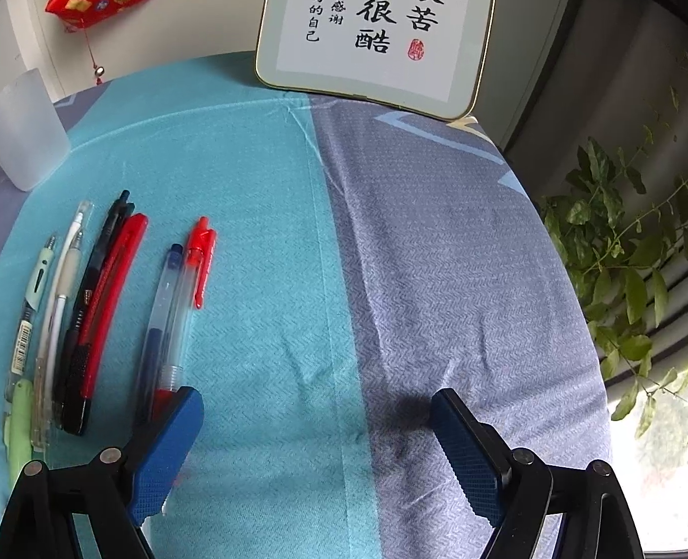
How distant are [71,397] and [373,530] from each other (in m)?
0.137

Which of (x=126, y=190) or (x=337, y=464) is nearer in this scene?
(x=337, y=464)

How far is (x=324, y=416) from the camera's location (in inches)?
4.33

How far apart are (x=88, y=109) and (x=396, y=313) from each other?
39.4 centimetres

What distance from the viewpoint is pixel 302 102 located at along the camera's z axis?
0.734 ft

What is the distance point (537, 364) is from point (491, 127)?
743mm

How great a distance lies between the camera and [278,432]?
10.5 cm

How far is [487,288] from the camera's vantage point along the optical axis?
0.499ft

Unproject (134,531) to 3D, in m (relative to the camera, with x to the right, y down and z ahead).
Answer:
(-0.041, 0.050, 0.036)

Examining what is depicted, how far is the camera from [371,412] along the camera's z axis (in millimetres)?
113

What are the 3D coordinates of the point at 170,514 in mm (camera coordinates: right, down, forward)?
(-65, 89, 79)

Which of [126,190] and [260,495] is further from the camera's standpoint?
[126,190]

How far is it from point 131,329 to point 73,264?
60 mm

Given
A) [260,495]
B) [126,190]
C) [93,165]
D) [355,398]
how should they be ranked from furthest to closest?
[93,165]
[126,190]
[355,398]
[260,495]

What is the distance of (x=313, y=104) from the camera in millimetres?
223

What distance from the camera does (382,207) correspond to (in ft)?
0.560

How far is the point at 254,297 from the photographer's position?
0.439 feet
